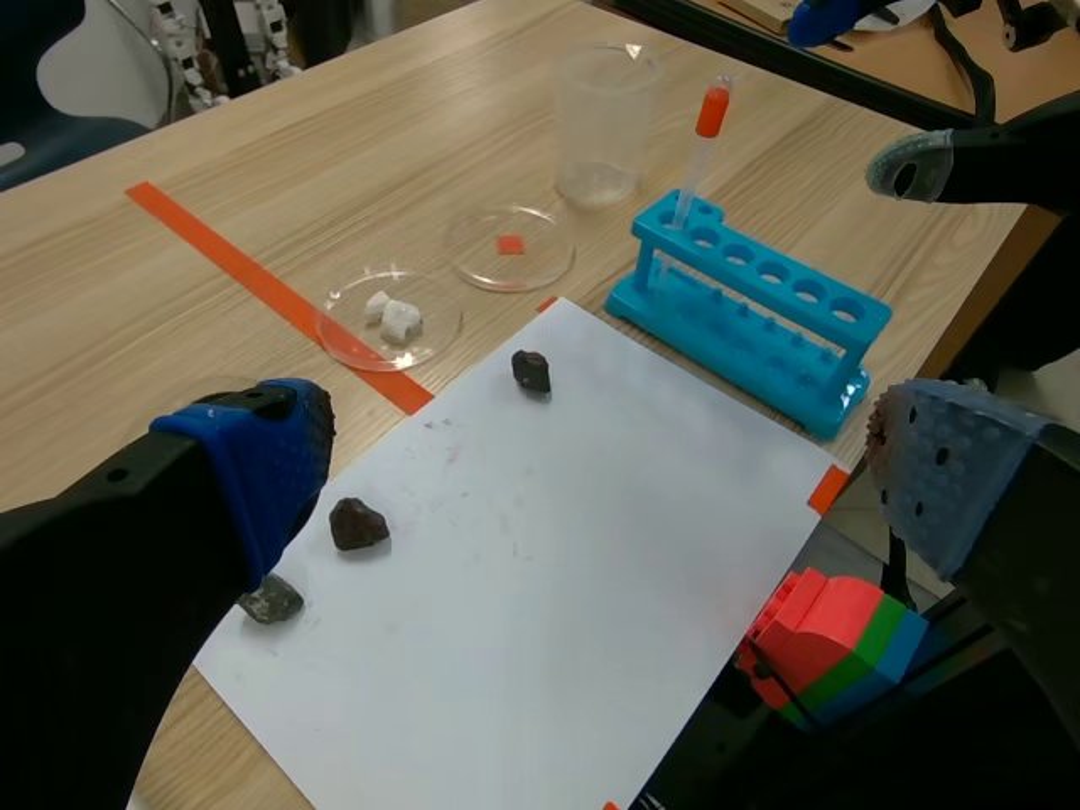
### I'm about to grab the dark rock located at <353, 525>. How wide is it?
24 millimeters.

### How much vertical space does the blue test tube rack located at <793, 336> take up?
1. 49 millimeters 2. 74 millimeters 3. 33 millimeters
2

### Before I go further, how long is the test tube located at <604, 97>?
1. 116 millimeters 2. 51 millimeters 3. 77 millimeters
1

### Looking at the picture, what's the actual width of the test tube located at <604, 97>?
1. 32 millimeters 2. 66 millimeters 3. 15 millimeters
2

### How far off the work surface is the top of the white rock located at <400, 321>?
15 millimeters.

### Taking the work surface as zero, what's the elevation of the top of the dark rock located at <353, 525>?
21 millimeters.

